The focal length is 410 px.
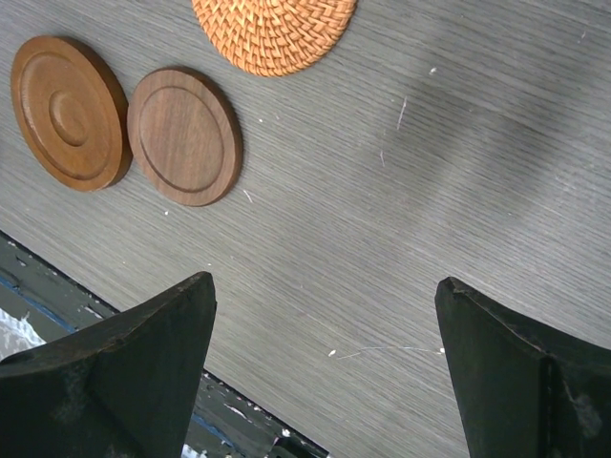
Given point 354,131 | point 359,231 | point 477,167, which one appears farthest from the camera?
point 359,231

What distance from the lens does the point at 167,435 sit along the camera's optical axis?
10.8 cm

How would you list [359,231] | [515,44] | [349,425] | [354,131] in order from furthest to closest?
[349,425], [359,231], [354,131], [515,44]

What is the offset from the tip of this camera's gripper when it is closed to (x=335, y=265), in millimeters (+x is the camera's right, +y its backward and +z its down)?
(12, -115, 4)

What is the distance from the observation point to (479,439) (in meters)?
0.103

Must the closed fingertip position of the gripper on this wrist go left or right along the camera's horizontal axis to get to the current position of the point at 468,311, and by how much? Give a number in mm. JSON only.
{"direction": "right", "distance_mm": 39}

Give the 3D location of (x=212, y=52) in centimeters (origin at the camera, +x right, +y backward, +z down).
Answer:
(-5.5, -24.8, -10.5)

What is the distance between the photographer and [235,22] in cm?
22.9

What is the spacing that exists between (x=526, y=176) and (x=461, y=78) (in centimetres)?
5.7

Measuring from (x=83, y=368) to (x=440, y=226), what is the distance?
0.621 feet

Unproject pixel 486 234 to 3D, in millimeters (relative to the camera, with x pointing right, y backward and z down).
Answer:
(96, -213, 3)

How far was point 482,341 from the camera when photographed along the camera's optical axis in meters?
0.102

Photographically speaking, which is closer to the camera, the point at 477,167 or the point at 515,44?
the point at 515,44

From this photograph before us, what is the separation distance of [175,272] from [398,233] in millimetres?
188

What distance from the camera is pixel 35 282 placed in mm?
434

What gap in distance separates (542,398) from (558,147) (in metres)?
0.151

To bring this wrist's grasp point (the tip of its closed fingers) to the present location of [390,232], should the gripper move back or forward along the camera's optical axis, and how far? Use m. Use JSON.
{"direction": "forward", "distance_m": 0.089}

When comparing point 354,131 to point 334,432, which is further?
point 334,432

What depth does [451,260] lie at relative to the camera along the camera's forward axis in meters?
0.227

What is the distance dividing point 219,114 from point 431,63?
0.127 metres

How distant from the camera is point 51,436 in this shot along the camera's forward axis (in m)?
0.065

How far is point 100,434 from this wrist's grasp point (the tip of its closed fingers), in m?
0.086

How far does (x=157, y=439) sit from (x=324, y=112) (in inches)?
7.07

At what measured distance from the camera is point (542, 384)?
7.2cm

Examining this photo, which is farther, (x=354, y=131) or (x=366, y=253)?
(x=366, y=253)

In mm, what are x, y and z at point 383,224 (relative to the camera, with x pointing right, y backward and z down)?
(46, -239, -3)

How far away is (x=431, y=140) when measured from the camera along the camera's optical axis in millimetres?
209
